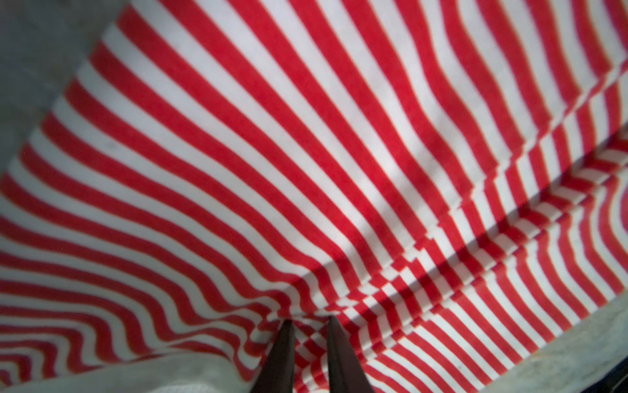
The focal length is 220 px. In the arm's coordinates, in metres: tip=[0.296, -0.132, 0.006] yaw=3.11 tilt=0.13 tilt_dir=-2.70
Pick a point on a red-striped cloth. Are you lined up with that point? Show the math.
Red-striped cloth: at (369, 162)
Where the gripper would land: (307, 329)
Gap right in the image ≈ 0.019 m
Gap up in the image ≈ 0.068 m
Image right, in the arm's axes = (cos(yaw), sin(yaw)) = (cos(3.11), sin(3.11)) = (-1.000, 0.032)
Image up, in the arm's axes = (-sin(yaw), cos(yaw)) = (-0.032, -1.000)
Move = gap right · image right + gap up · image up = 0.019 · (-1.000, 0.032) + 0.068 · (-0.032, -1.000) = (-0.021, -0.067) m
New position = tip + move = (0.296, -0.132) + (-0.021, -0.067) = (0.275, -0.199) m
Distance to move = √((-0.021)² + (-0.067)²) = 0.070 m
Lined up (within 0.02 m)? 0.070 ≥ 0.02, so no
